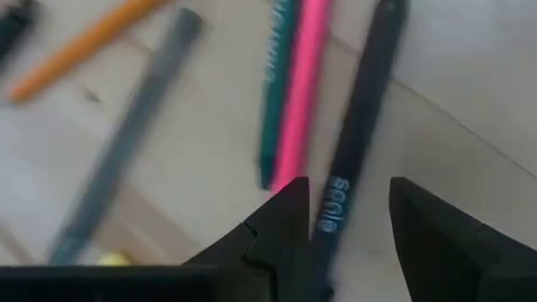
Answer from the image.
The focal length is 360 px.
left or right from the jaws to the grey pen at 172,54 ... Left
left or right from the jaws to the black pen at 13,24 ... Left
the grey pen at 172,54 approach depth from the gripper tips ... 4.2 centimeters
the black pen at 13,24 forward distance from tips along the gripper's pointing direction ... 6.7 centimeters
the black pen at 13,24 up/down from approach axis (gripper frame) ... 4.4 centimeters up
